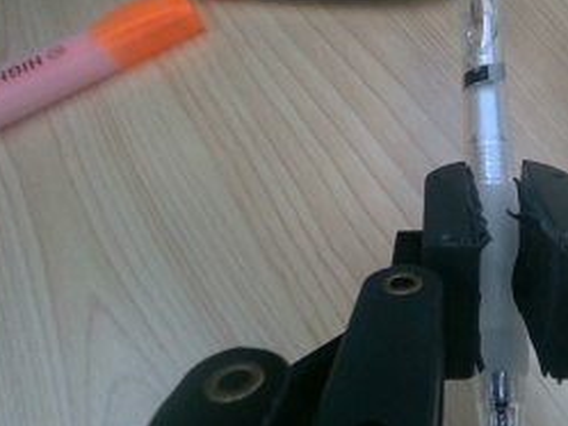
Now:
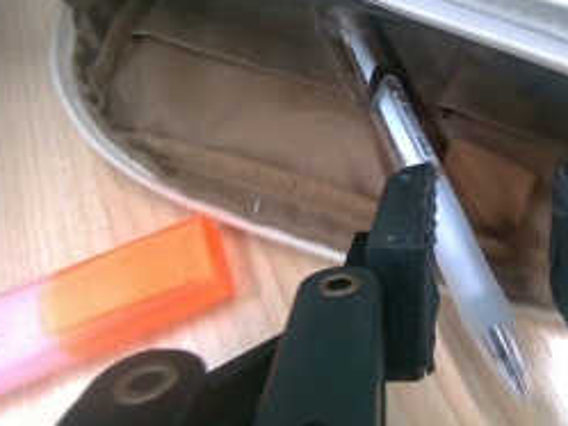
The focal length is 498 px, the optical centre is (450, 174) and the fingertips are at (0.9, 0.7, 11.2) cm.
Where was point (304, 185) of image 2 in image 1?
out of view
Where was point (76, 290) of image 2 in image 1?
[112, 27]
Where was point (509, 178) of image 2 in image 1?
out of view
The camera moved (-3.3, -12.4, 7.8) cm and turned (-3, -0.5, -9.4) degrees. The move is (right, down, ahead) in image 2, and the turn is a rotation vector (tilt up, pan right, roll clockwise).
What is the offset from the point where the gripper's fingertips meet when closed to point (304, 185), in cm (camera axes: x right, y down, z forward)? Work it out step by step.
Match in image 1: out of view, so can't triangulate
Depth ≈ 14.3 cm
Right of the camera = (x - centre x) * depth / focal length = (304 - 450) * 14.3 / 498 = -4.2 cm
Down from the camera = (y - centre y) * depth / focal length = (185 - 174) * 14.3 / 498 = 0.3 cm
From the fingertips = (right, down, depth) - fingertips = (-4.2, 0.3, 14.3) - (0.9, 0.7, 11.2) = (-5.1, -0.4, 3.1) cm
If I closed now, would that point be between the fingertips? no
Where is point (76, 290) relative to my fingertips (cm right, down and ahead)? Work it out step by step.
Match in image 1: (112, 27)
Lens distortion: small
With the camera's turn undone = (112, 27) rotated by (3, 0.5, 9.4) degrees = (143, -55)
Shift in y = -55 - 290 = -345 px
Pixels from centre = -55 - 174 = -229 px
Depth = (focal length * move down - pixels from centre * move ahead) / shift = (498 * (-12.4) - (-229) * 7.8) / (-345) = (-6175.2 - (-1786.2)) / (-345) = -4389 / (-345) = 12.7 cm
Right of the camera ≈ -9.7 cm
Down from the camera ≈ 3.0 cm
From the fingertips = (right, down, depth) - fingertips = (-9.7, 3.0, 12.7) - (0.9, 0.7, 11.2) = (-10.6, 2.3, 1.5) cm
If I closed now, would that point be between the fingertips? no
